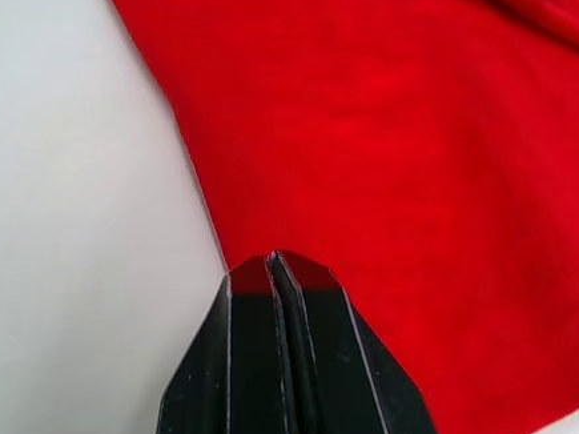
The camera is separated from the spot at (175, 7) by 7.7 in.
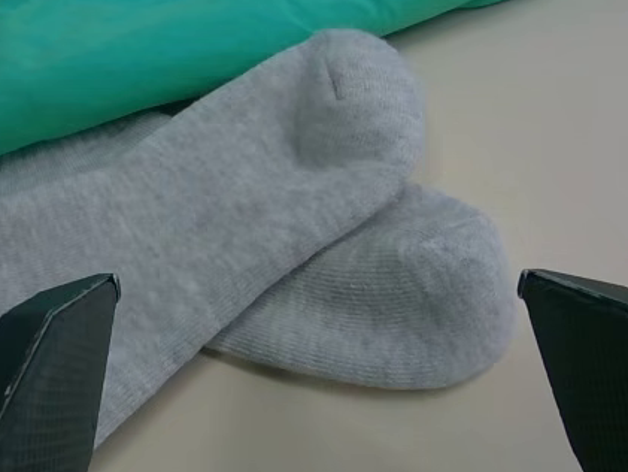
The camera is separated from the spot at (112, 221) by 6.6 in.
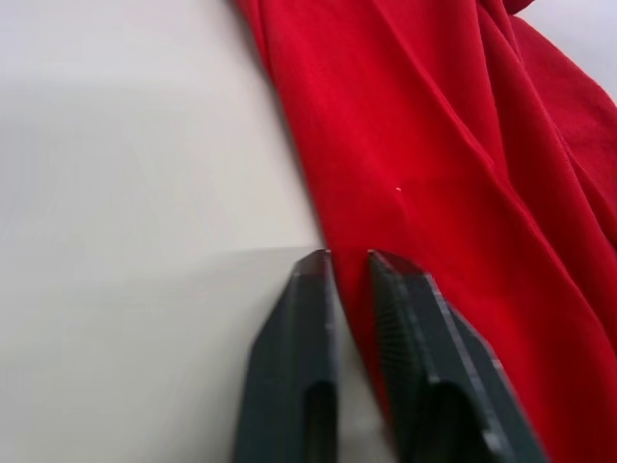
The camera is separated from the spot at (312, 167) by 4.5 in.
